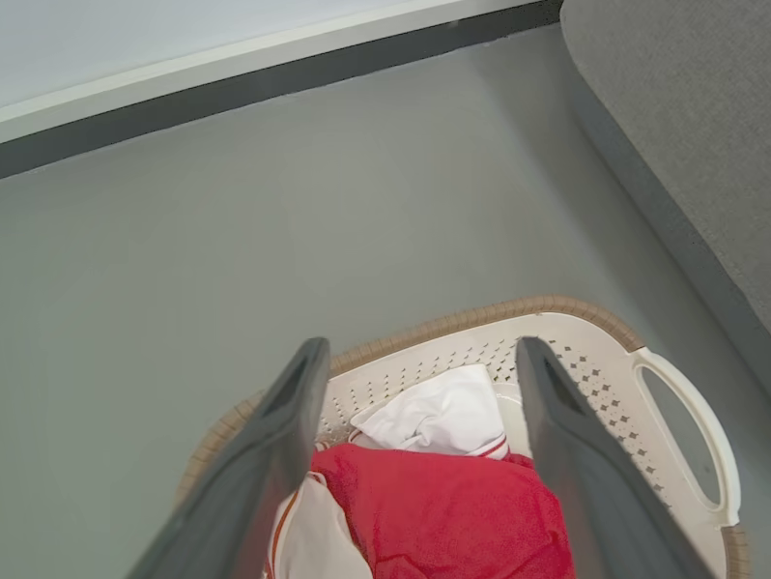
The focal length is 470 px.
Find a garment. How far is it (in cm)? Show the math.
Pixel: (442, 415)
Opposite edges: (374, 441), (497, 408)
Apparent size = sqrt((497 - 374)^2 + (441 - 408)^2) = 127 px
Real size: about 10.3 cm
Depth = focal length * real size / apparent size = 470 * 10.3 / 127 = 38.1 cm
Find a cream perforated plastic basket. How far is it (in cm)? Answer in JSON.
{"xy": [383, 366], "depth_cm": 30.8}
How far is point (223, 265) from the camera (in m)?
0.44
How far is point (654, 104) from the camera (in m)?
0.37
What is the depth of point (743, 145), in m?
0.32
